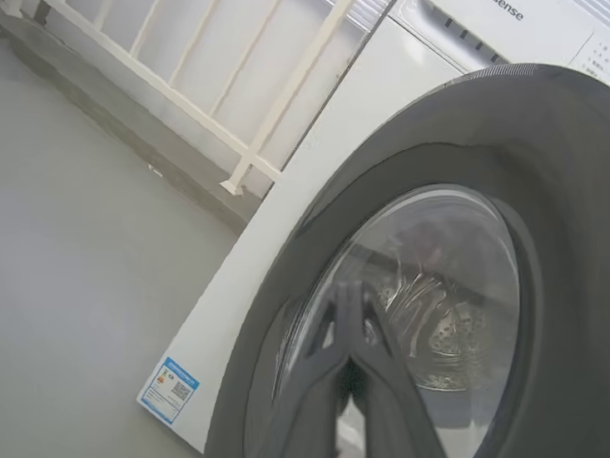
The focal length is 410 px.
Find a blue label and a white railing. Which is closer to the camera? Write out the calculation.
Blue label: pixel (169, 390), depth ≈ 67.9 cm
White railing: pixel (199, 115), depth ≈ 157.8 cm
Depths: 67.9 < 157.8
Closer to the camera: blue label
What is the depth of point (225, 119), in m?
1.59
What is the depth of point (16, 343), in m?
0.67
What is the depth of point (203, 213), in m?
1.51
